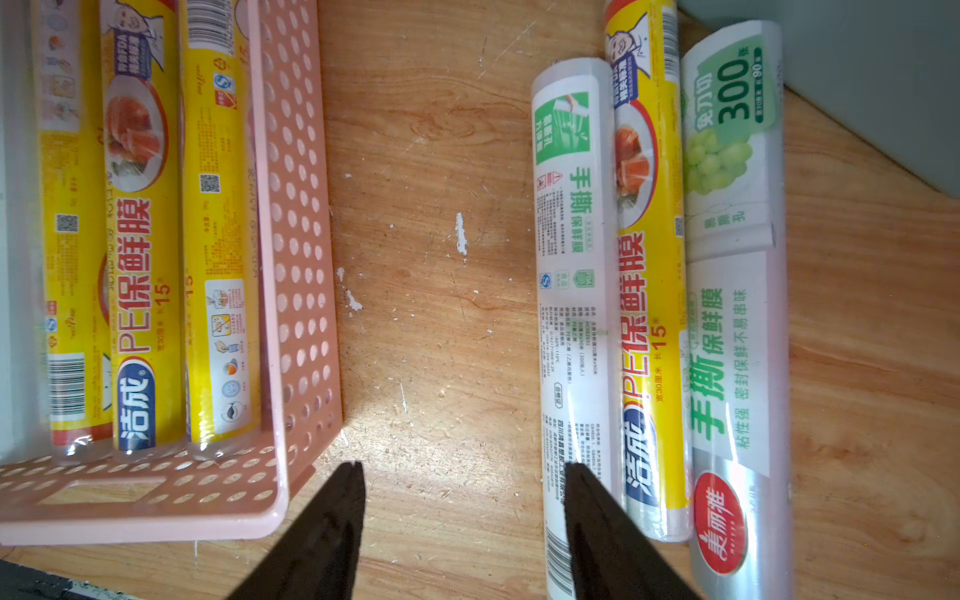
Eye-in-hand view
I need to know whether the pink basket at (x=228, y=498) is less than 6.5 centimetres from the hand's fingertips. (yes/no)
No.
